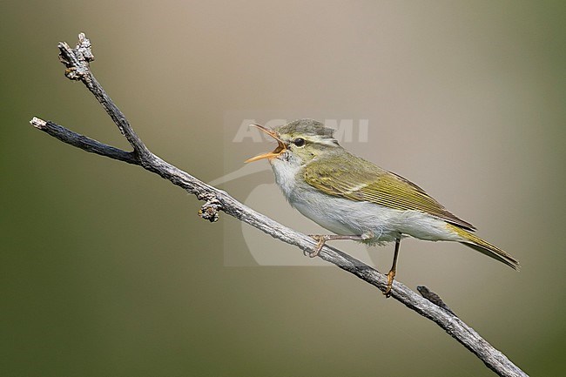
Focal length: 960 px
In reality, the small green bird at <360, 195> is 1.4in wide.
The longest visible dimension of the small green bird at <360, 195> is 4.0in.
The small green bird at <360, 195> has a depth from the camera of 12.9in.
